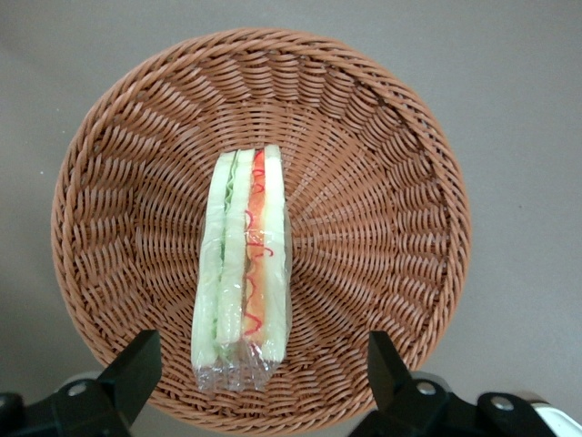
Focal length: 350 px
Robot, how far forward along the gripper's axis is the basket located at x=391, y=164 from your fingertips (inches)? Digits only.
4.9
Compute the up-down displacement of the basket from the gripper's pointing axis in the end effector's frame. Give it in inches. Digits only. Positive means down.
-3.1
Should the jaws be shifted right to match up with the basket? True or false?
True
